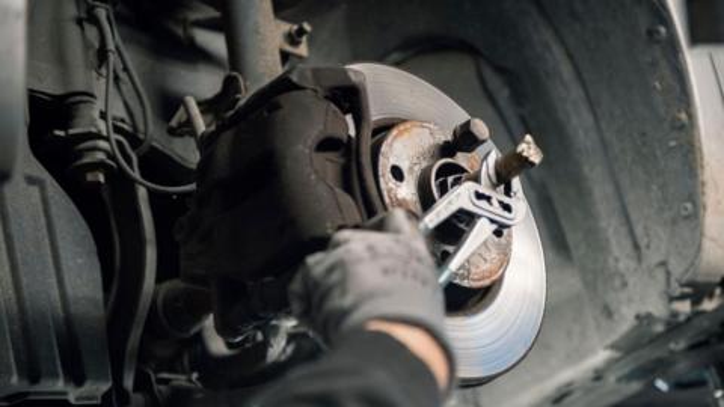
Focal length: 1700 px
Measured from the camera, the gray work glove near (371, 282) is 1.16 m away.
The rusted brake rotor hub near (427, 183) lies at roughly 1.42 m from the camera.
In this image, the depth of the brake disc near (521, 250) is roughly 1.54 m.
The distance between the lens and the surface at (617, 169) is 1.94 m.
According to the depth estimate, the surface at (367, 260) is 1.18 m from the camera.
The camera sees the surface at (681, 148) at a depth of 1.79 m.
